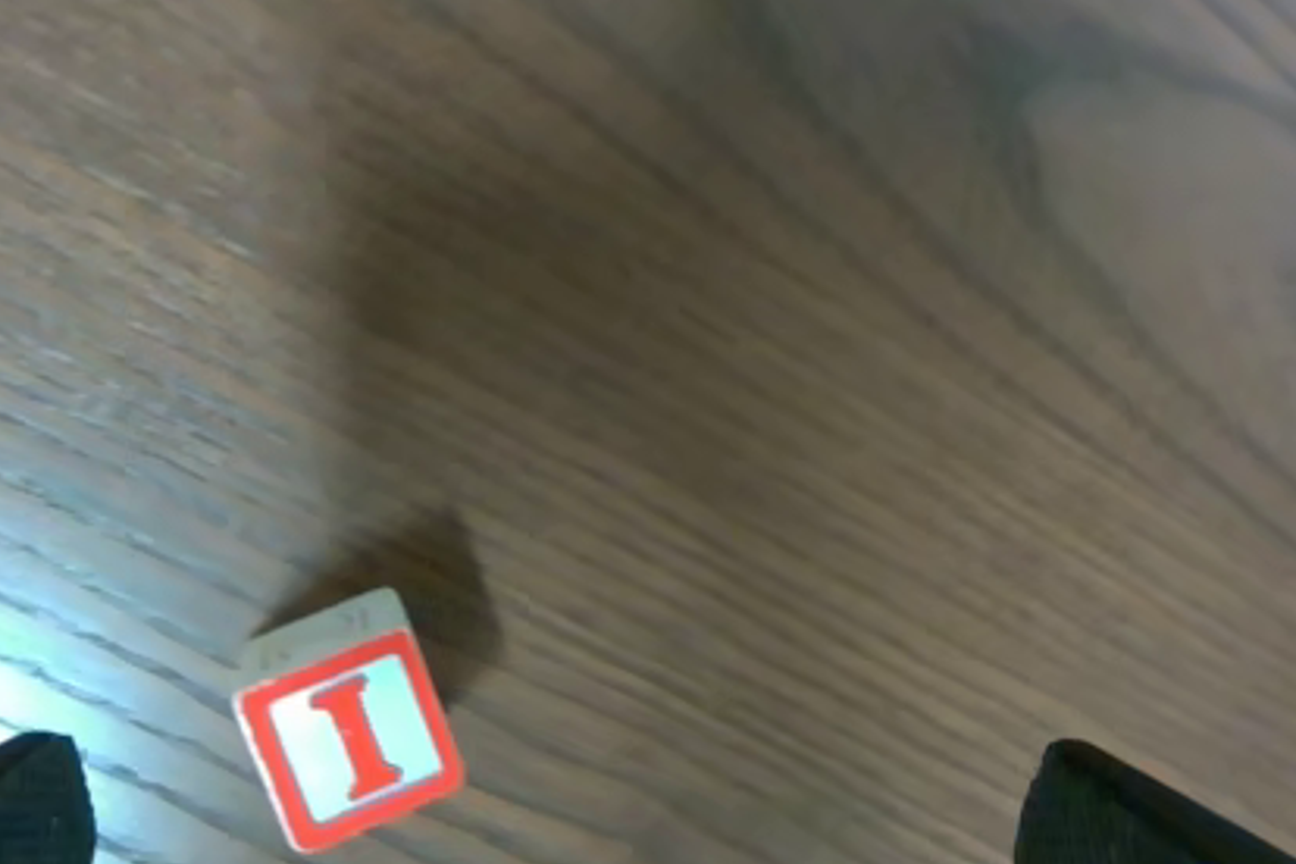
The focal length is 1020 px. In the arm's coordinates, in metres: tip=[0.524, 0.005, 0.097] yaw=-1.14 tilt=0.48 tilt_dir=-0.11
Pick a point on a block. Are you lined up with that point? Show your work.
Block: at (339, 712)
Spot straight below the gripper: (405, 585)
Gap right in the image ≈ -0.013 m
Gap up in the image ≈ -0.015 m
Image right, in the arm's axes = (cos(yaw), sin(yaw)) = (cos(-1.14), sin(-1.14)) = (0.418, -0.909)
Image up, in the arm's axes = (-sin(yaw), cos(yaw)) = (0.909, 0.418)
Move = gap right × image right + gap up × image up = -0.013 × (0.418, -0.909) + (-0.015) × (0.909, 0.418) = (-0.019, 0.006) m
New position = tip + move = (0.524, 0.005) + (-0.019, 0.006) = (0.505, 0.011) m
Length of the move = √((-0.019)² + 0.006²) = 0.01992 m
Lined up (within 0.02 m)? 0.01992 < 0.02, so yes
